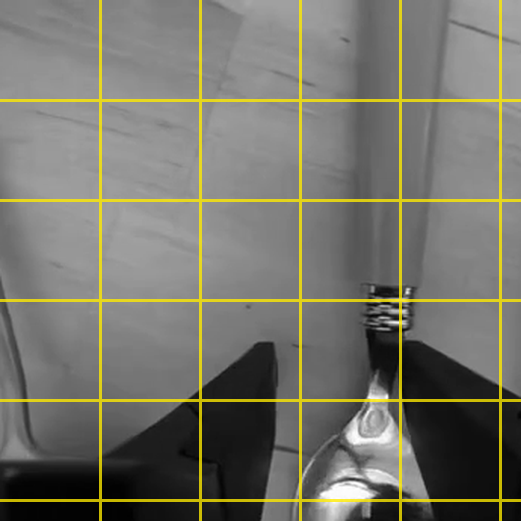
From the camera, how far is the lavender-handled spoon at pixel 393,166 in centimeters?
9.2

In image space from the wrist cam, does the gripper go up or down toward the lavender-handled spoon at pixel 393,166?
up

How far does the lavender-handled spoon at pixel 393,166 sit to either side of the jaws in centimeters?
right: 0.7

